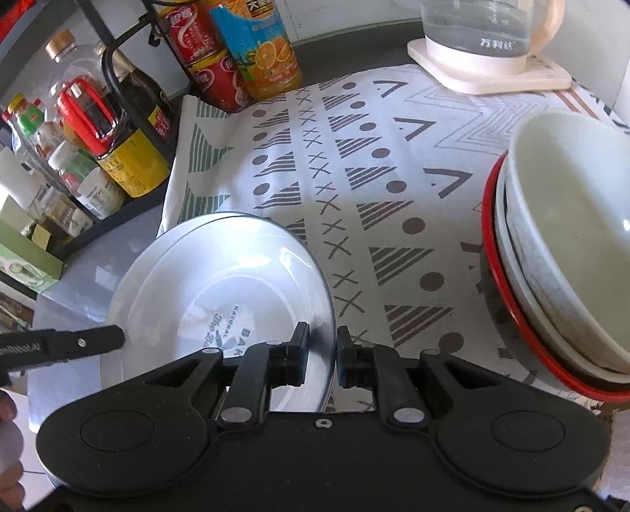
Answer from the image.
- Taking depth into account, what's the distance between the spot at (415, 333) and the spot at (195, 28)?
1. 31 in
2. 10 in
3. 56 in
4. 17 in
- 4
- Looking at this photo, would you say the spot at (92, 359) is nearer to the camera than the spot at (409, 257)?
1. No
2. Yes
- 1
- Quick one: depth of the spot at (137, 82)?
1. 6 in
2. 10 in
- 2
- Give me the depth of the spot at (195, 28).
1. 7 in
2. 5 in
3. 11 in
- 3
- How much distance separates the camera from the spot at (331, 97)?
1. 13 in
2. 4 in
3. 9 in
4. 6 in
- 1
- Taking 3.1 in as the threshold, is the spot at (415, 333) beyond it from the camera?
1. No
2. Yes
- 2
